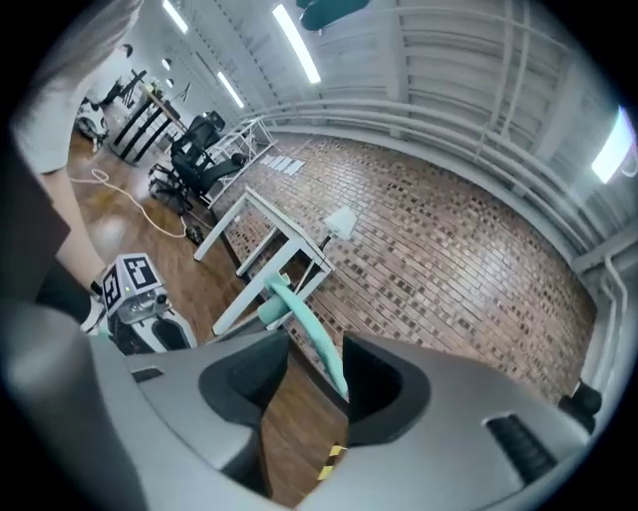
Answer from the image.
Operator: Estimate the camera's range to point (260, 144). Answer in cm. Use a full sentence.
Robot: From where the picture was taken, point (260, 144) is about 283.6 cm away.
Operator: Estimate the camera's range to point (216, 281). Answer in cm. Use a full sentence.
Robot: From where the picture was taken, point (216, 281) is about 106.4 cm away.
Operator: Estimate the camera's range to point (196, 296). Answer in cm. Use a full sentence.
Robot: From where the picture was taken, point (196, 296) is about 75.5 cm away.
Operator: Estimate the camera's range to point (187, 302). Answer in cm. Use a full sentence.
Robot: From where the picture was taken, point (187, 302) is about 65.9 cm away.
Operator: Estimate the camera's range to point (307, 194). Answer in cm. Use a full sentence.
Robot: From where the picture was taken, point (307, 194) is about 164.5 cm away.
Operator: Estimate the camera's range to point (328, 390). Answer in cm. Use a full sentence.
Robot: From where the picture was taken, point (328, 390) is about 83.9 cm away.
